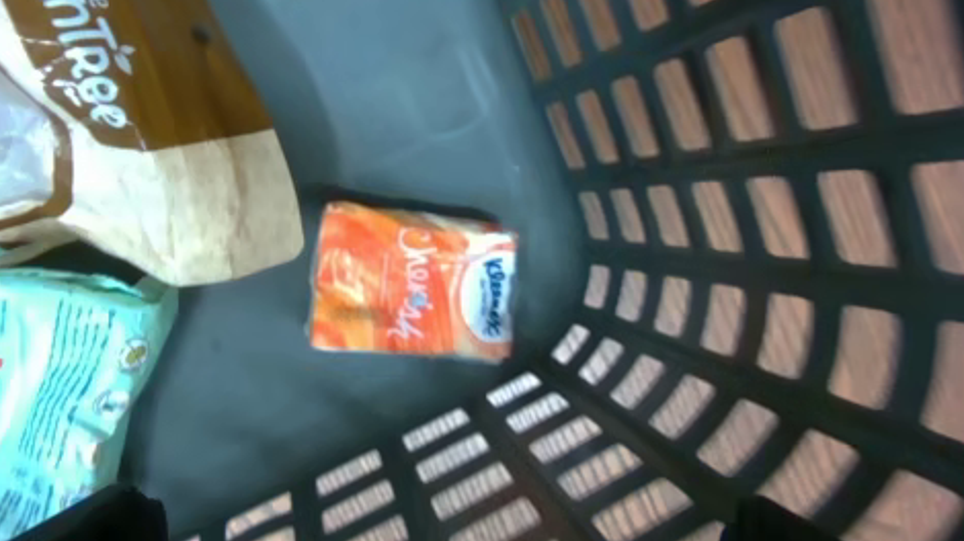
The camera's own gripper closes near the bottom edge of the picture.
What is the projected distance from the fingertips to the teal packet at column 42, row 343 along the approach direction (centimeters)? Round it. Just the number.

12

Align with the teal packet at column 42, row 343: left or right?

left

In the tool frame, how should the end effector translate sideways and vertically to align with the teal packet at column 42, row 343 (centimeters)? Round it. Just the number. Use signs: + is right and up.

(-13, -4)

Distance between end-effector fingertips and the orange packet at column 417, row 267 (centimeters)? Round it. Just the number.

15

